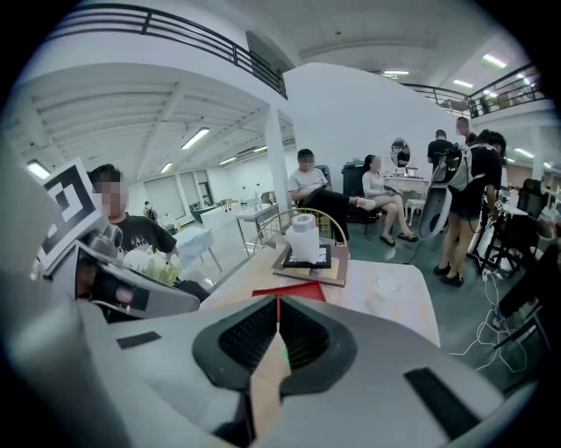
Find which of the spot at pixel column 173, row 294 and the spot at pixel column 351, row 269 lies farther from the camera.
The spot at pixel column 351, row 269
Tell me the distance from the camera to the spot at pixel column 366, row 196. Roughly is fine.
6 ft
In this image, is the spot at pixel column 186, row 225 over 20 ft away from the camera?
Nope
